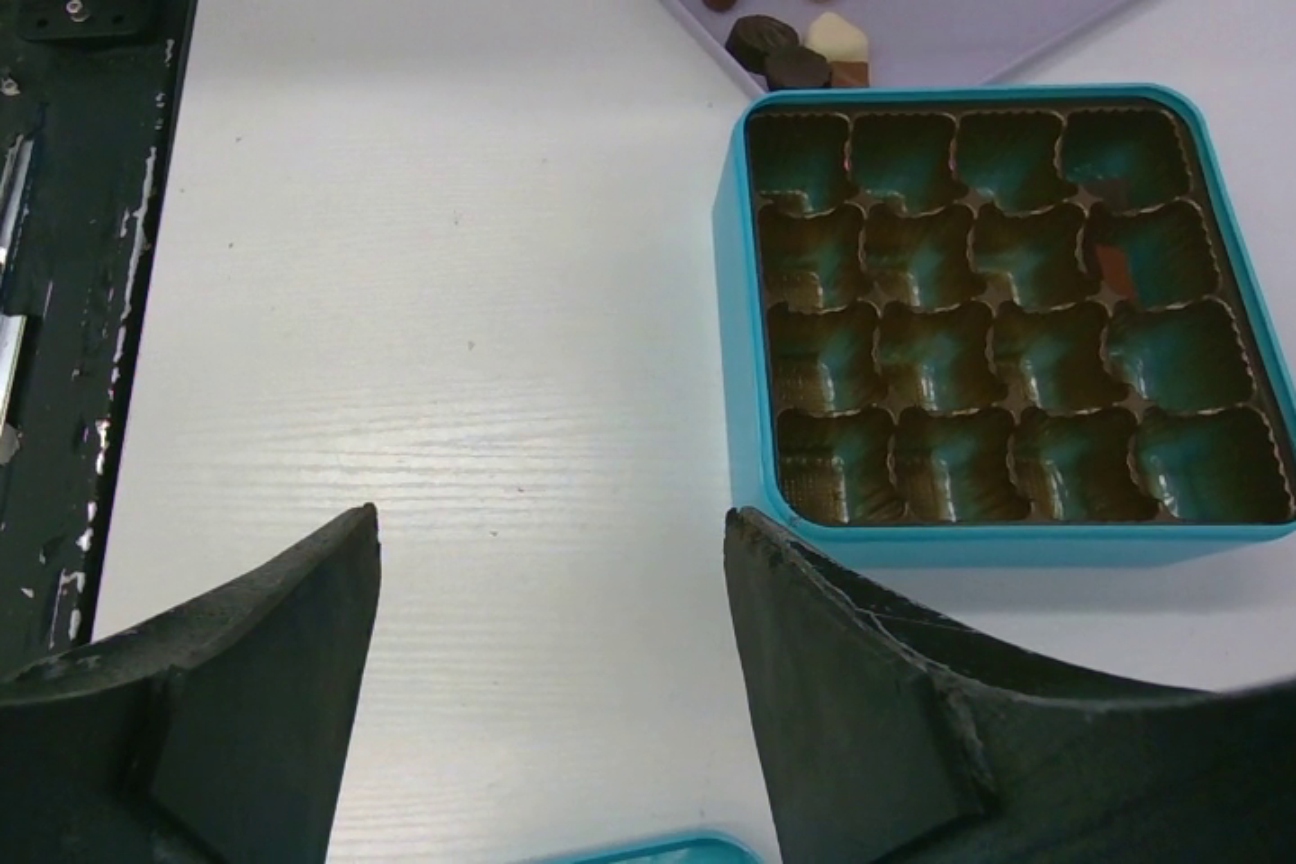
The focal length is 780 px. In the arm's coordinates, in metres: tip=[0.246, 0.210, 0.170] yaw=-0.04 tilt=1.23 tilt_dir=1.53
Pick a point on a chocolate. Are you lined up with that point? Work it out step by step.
Chocolate: at (798, 71)
Going straight down, the gripper lands at: (558, 619)
Gap right in the picture ≈ 0.112 m
Gap up in the picture ≈ 0.245 m
Picture right, in the arm's axes = (cos(yaw), sin(yaw)) = (cos(-0.04), sin(-0.04)) = (0.999, -0.040)
Picture up, in the arm's axes = (-sin(yaw), cos(yaw)) = (0.040, 0.999)
Move = gap right · picture right + gap up · picture up = 0.112 · (0.999, -0.040) + 0.245 · (0.040, 0.999) = (0.122, 0.240) m
Target = tip + move = (0.246, 0.210) + (0.122, 0.240) = (0.368, 0.450) m
Length of the move = √(0.122² + 0.240²) = 0.269 m
Lined up (within 0.02 m)? 0.269 ≥ 0.02, so no
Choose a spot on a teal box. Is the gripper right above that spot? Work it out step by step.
Teal box: at (1014, 404)
Going straight down, the gripper lands at: (558, 619)
Gap right in the picture ≈ 0.165 m
Gap up in the picture ≈ 0.070 m
Picture right, in the arm's axes = (cos(yaw), sin(yaw)) = (cos(-0.04), sin(-0.04)) = (0.999, -0.040)
Picture up, in the arm's axes = (-sin(yaw), cos(yaw)) = (0.040, 0.999)
Move = gap right · picture right + gap up · picture up = 0.165 · (0.999, -0.040) + 0.070 · (0.040, 0.999) = (0.168, 0.063) m
Target = tip + move = (0.246, 0.210) + (0.168, 0.063) = (0.414, 0.273) m
Length of the move = √(0.168² + 0.063²) = 0.179 m
Lined up (within 0.02 m)? 0.179 ≥ 0.02, so no
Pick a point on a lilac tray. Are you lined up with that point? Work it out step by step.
Lilac tray: at (945, 44)
Going straight down, the gripper lands at: (558, 619)
Gap right in the picture ≈ 0.195 m
Gap up in the picture ≈ 0.279 m
Picture right, in the arm's axes = (cos(yaw), sin(yaw)) = (cos(-0.04), sin(-0.04)) = (0.999, -0.040)
Picture up, in the arm's axes = (-sin(yaw), cos(yaw)) = (0.040, 0.999)
Move = gap right · picture right + gap up · picture up = 0.195 · (0.999, -0.040) + 0.279 · (0.040, 0.999) = (0.206, 0.271) m
Target = tip + move = (0.246, 0.210) + (0.206, 0.271) = (0.452, 0.481) m
Length of the move = √(0.206² + 0.271²) = 0.340 m
Lined up (within 0.02 m)? 0.340 ≥ 0.02, so no
